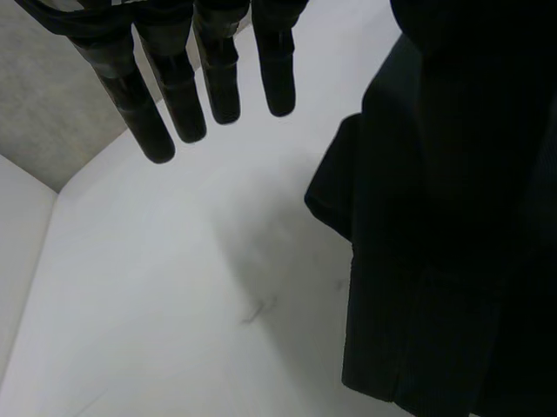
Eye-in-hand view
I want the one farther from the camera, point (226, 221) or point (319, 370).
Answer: point (226, 221)
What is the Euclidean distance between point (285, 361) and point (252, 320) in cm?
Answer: 3.4 cm
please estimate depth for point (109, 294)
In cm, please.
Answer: 29.7 cm
